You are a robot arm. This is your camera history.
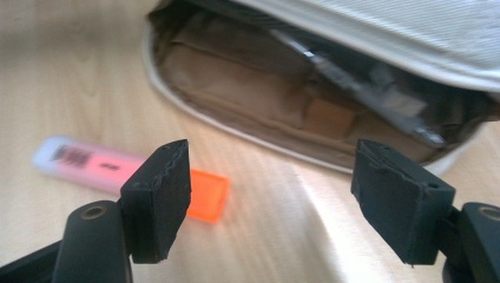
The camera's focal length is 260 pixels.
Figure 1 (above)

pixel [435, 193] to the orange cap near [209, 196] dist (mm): 98
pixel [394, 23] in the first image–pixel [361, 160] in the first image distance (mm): 56
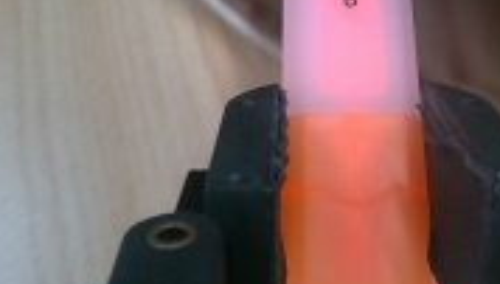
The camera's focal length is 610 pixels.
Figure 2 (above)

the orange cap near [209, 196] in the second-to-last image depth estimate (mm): 133
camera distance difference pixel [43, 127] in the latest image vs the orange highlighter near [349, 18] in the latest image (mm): 51
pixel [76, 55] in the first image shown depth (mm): 210
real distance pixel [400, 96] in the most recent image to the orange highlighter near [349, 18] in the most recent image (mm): 15
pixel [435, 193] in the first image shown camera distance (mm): 65
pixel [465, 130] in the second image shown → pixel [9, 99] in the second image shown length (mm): 110
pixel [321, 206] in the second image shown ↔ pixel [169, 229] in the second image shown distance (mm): 24
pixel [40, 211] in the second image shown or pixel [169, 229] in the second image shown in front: pixel [169, 229] in the second image shown
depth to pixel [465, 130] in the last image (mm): 81
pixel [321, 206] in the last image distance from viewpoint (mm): 85
